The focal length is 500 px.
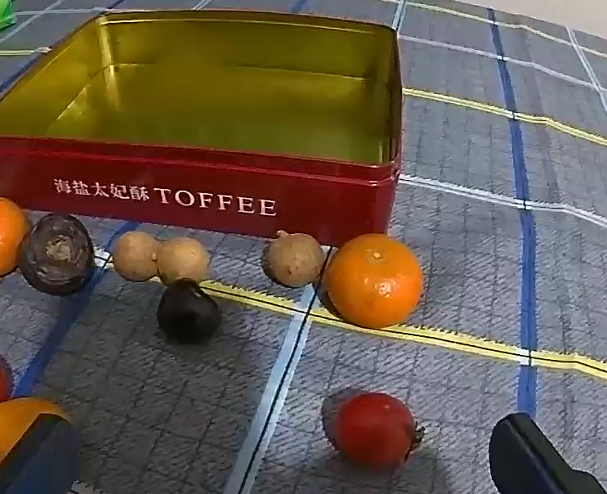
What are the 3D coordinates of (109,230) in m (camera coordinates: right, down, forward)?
(-0.100, -0.009, 0.248)

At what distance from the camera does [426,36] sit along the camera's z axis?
0.447 m

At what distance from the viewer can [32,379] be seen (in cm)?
18.9

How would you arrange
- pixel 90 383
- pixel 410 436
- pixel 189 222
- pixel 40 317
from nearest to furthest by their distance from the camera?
pixel 410 436, pixel 90 383, pixel 40 317, pixel 189 222

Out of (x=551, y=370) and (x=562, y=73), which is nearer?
(x=551, y=370)

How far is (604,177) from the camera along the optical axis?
0.308m

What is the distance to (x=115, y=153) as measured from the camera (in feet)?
0.735

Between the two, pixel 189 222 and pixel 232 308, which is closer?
pixel 232 308

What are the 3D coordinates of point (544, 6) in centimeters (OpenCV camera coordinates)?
(35.0, -35.1, 61.0)

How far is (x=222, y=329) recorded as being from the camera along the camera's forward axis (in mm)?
213

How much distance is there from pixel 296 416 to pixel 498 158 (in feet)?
0.723

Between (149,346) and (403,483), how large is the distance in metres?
0.118

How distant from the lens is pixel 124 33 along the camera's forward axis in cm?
35.7

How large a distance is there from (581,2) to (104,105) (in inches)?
25.80

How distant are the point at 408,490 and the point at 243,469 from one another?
6.2 cm

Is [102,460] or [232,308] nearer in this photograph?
[102,460]

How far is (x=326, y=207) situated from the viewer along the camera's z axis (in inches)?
9.07

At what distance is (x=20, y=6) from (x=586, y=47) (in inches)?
27.55

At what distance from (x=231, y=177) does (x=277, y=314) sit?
0.212 ft

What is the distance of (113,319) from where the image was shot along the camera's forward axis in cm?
21.2

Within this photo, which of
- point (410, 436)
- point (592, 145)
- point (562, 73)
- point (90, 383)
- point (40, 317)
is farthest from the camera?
point (562, 73)

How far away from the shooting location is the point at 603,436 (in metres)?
0.180

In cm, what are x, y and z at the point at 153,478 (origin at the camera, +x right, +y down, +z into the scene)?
(-5.5, 8.5, 16.6)
